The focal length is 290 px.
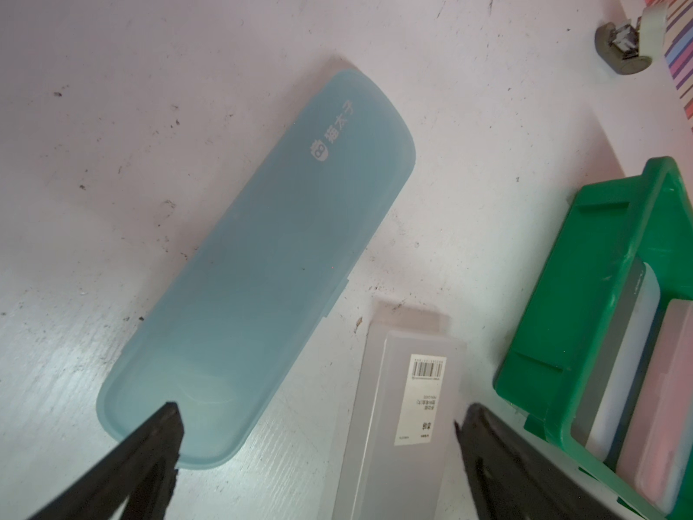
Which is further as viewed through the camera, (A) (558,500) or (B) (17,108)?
(B) (17,108)

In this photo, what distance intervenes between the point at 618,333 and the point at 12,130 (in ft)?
1.59

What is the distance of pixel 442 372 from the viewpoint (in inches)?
8.75

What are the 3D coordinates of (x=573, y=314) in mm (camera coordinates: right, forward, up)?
(184, 258, -42)

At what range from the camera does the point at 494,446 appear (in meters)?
0.08

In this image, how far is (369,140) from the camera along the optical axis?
0.570 feet

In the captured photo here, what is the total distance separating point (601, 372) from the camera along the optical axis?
313 mm

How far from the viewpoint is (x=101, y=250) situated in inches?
4.93

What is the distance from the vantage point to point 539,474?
0.07 metres

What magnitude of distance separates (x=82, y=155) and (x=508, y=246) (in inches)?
12.01

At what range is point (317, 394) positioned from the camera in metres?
0.19

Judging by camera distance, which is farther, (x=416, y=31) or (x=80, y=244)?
(x=416, y=31)

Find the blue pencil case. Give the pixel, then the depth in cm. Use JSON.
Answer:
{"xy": [258, 270], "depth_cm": 14.6}

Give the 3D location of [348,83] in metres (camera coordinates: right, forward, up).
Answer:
(0.001, 0.162, 0.093)

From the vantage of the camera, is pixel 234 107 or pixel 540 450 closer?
pixel 234 107

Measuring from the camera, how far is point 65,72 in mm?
114

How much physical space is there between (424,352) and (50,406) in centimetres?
20.7

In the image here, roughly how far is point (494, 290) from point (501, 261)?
2.5 cm
